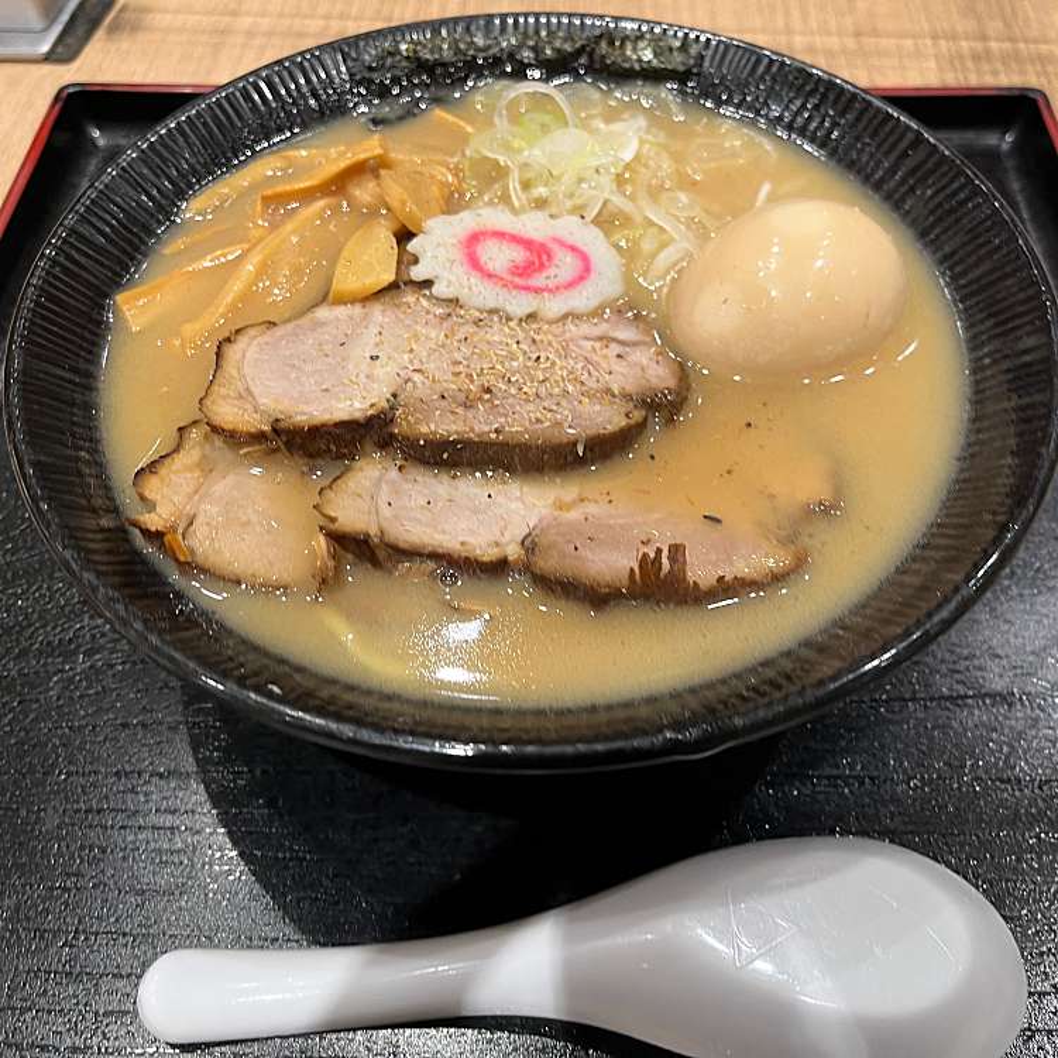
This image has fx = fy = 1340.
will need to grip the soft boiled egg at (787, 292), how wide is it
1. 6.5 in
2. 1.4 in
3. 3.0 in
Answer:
2
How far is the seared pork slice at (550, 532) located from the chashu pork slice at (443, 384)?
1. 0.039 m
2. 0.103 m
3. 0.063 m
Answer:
1
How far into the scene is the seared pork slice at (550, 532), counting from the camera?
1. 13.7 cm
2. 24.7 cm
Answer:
2
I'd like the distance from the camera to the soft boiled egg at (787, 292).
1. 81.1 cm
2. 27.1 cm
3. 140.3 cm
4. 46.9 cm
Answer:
2
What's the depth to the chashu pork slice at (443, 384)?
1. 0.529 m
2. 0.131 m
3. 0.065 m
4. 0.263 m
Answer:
4
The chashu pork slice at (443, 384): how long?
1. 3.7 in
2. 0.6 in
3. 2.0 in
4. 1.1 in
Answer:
1
